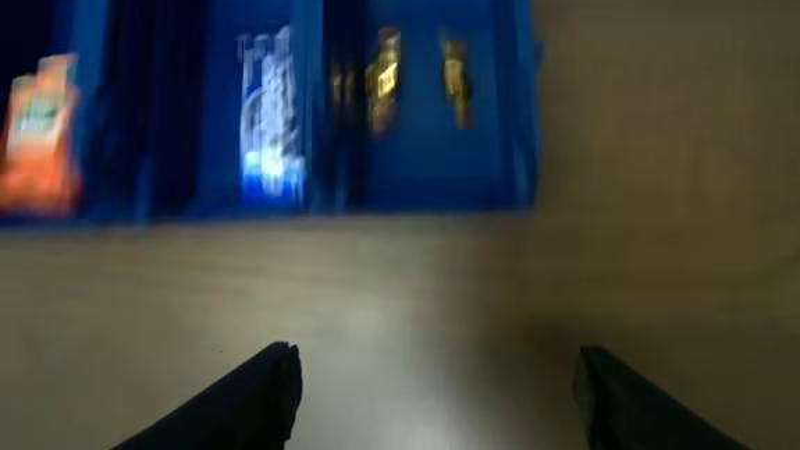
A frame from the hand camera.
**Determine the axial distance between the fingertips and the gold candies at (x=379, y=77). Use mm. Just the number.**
206

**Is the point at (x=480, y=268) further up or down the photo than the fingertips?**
up

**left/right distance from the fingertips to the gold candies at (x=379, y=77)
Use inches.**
left: 1.7

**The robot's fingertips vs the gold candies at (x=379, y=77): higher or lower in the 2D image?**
lower

